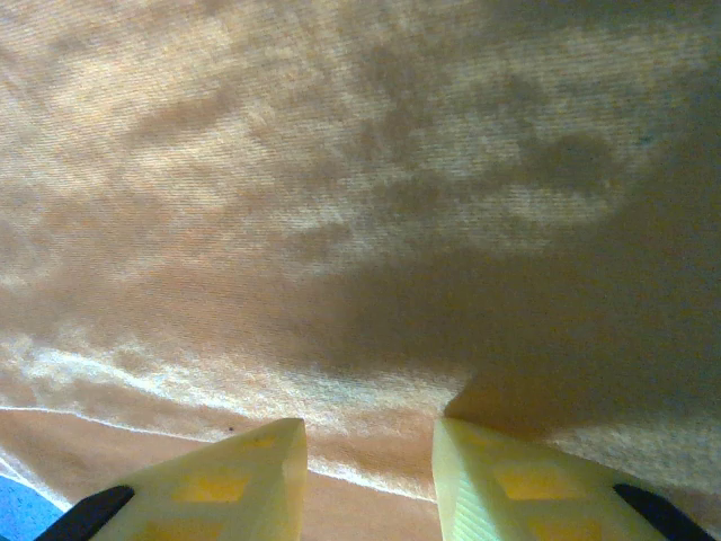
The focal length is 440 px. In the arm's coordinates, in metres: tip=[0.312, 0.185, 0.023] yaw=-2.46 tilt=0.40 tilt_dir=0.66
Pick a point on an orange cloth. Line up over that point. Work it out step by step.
Orange cloth: pixel (338, 225)
Spot straight below the gripper: (385, 407)
Offset right in the image: about -0.010 m
Offset up in the image: about 0.043 m
Image right, in the arm's axes = (cos(yaw), sin(yaw)) = (cos(-2.46), sin(-2.46)) = (-0.777, -0.630)
Image up, in the arm's axes = (-sin(yaw), cos(yaw)) = (0.630, -0.777)
Move = offset right * image right + offset up * image up = -0.010 * (-0.777, -0.630) + 0.043 * (0.630, -0.777) = (0.035, -0.027) m
New position = tip + move = (0.312, 0.185) + (0.035, -0.027) = (0.347, 0.158) m
Distance to move = sqrt(0.035^2 + (-0.027)^2) = 0.044 m
Lined up already (within 0.02 m)? 0.044 >= 0.02, so no
